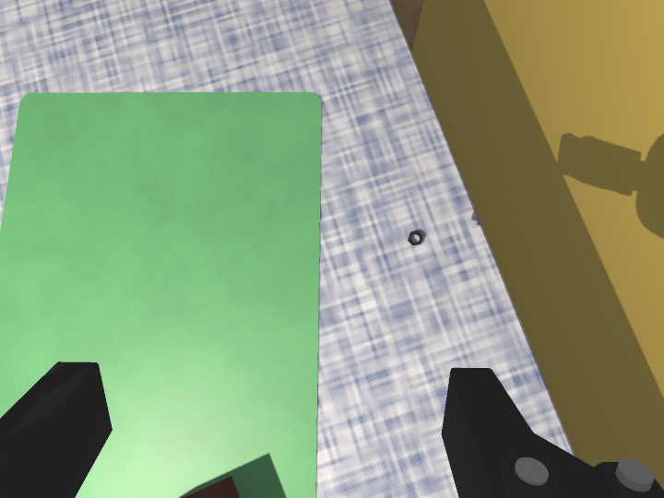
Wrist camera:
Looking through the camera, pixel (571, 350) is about 88.9 centimetres away.
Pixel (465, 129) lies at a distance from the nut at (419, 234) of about 76.5 centimetres.
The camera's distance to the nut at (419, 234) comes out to 35.4 centimetres.
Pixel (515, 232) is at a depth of 95.9 centimetres.
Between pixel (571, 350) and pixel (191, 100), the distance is 80.2 centimetres.
